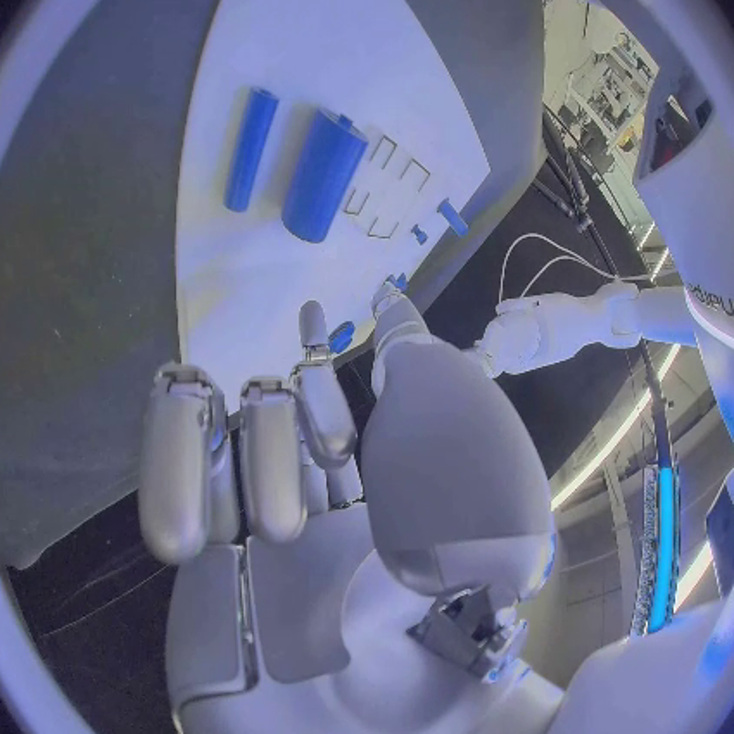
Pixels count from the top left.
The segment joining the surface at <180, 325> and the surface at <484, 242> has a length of 825 mm.
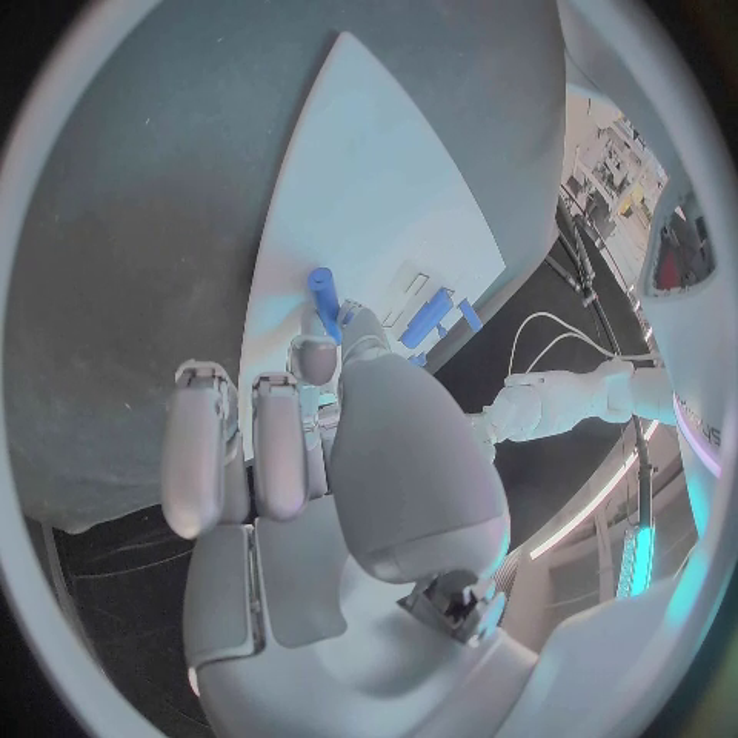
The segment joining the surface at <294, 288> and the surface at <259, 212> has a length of 43 mm.
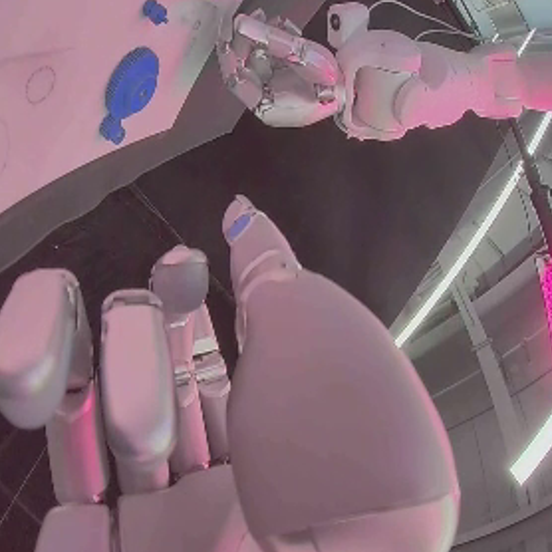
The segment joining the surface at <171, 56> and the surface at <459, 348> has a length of 2914 mm.
